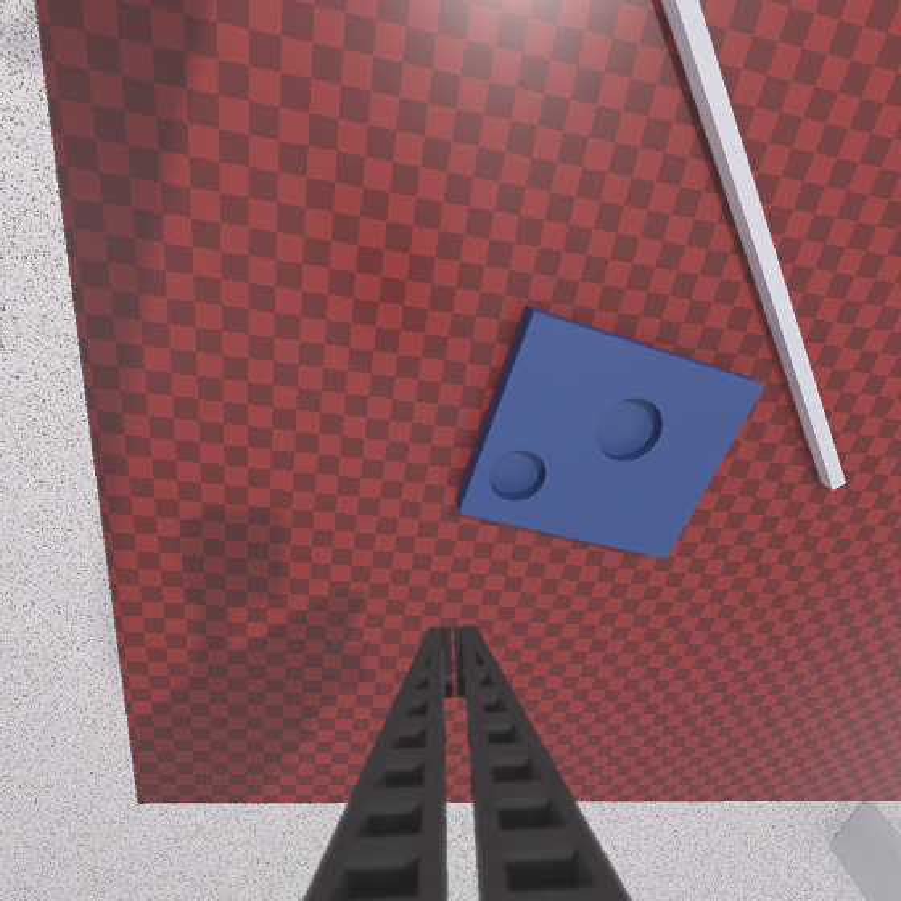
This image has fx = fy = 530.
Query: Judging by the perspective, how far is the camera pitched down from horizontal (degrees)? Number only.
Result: 64
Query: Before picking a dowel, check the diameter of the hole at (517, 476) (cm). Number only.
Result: 3.1
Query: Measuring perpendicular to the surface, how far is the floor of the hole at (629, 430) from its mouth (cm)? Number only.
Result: 0.8
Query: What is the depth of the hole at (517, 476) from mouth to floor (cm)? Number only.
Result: 0.9
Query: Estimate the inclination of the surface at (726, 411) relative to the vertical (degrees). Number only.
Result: 90
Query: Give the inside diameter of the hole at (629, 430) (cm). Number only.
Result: 3.6
